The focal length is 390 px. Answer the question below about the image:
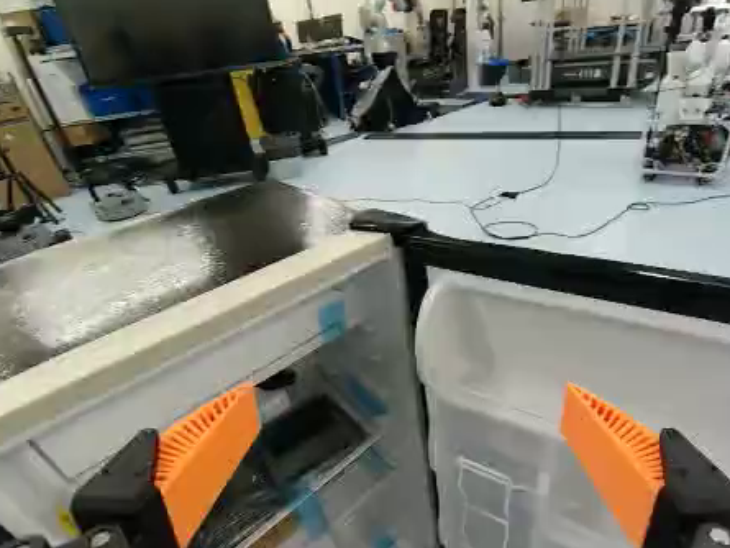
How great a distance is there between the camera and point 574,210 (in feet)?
8.097

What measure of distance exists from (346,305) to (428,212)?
2340 mm

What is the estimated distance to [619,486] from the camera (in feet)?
0.390

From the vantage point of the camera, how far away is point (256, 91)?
4.370m

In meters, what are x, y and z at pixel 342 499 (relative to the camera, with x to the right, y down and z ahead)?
(-0.043, 0.422, 0.709)

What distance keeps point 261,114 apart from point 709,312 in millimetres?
4756

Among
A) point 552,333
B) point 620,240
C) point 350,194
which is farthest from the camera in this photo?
point 350,194

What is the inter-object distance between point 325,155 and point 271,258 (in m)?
4.588

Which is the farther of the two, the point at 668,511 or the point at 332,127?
the point at 332,127

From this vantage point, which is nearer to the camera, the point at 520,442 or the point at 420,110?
the point at 520,442

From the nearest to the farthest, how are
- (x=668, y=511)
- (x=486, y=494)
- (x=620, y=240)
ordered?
(x=668, y=511)
(x=486, y=494)
(x=620, y=240)

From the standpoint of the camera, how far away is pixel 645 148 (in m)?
2.670

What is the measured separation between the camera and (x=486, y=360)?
437 millimetres

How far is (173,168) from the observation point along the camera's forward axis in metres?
4.004

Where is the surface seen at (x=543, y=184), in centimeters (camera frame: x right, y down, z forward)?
(141.1, -70.3, 299.8)

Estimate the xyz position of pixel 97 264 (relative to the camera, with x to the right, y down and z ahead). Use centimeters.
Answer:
(-31.8, -0.9, 51.3)

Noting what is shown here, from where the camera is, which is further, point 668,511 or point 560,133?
point 560,133

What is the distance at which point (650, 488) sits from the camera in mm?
103

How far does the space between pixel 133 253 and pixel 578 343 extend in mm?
532

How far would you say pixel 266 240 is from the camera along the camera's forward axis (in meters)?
0.500

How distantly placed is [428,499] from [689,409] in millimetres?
469

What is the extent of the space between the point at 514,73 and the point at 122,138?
20.711 feet

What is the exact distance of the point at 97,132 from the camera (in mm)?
4192
